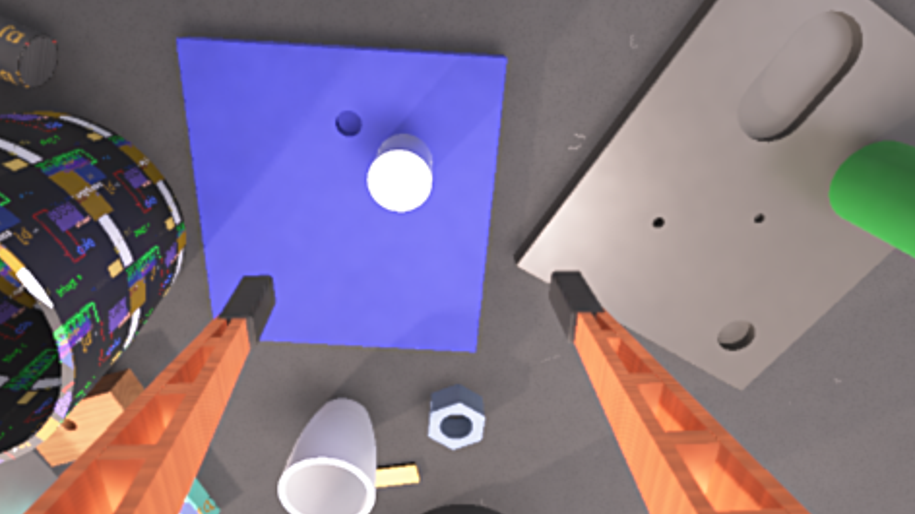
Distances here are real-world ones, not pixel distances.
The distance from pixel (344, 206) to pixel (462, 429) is 163 mm.
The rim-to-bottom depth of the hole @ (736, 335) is 7 mm.
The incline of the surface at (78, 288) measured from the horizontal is 90 degrees.
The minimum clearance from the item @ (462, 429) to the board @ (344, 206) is 34 mm.
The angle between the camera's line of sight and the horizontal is 62 degrees.
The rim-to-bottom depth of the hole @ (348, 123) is 8 mm.
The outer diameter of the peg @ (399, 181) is 27 mm.
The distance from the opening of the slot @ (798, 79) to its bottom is 6 mm.
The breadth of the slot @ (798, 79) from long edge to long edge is 34 mm.
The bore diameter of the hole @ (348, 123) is 13 mm.
